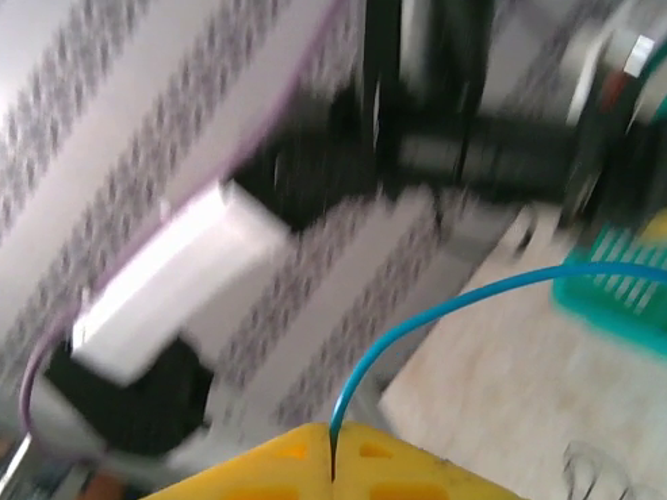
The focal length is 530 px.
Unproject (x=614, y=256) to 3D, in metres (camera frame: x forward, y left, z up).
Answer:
(0.516, -0.274, -0.006)

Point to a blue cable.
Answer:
(575,269)

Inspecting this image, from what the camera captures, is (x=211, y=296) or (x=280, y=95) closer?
(x=211, y=296)

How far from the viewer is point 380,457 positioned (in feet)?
0.26

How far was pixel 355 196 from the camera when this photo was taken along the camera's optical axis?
0.965 ft

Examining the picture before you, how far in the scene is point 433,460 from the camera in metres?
0.08

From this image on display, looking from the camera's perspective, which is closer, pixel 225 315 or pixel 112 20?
pixel 112 20

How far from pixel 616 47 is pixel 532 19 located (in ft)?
1.84

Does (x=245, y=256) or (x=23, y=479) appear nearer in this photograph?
(x=245, y=256)

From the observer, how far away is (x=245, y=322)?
31.58 inches

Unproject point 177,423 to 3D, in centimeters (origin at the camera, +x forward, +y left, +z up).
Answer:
(39.8, 11.7, -13.1)

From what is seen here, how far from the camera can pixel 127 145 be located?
2.272ft

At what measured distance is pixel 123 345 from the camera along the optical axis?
0.36 metres

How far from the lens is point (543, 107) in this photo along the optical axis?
2.687 feet

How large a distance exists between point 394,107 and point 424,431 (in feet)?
1.76

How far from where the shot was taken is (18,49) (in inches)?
24.88

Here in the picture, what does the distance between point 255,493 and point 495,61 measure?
2.662 feet

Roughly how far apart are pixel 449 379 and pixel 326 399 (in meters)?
0.24
